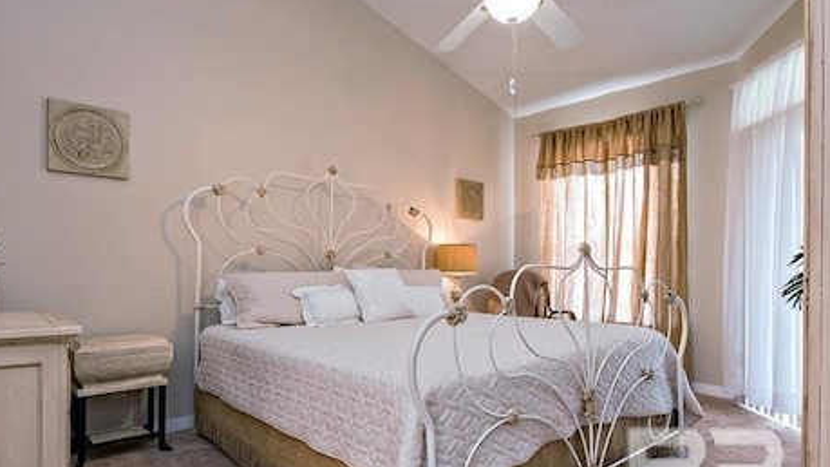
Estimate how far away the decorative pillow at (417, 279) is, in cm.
385.4
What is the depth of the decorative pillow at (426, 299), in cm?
348.0
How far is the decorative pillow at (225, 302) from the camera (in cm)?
304.3
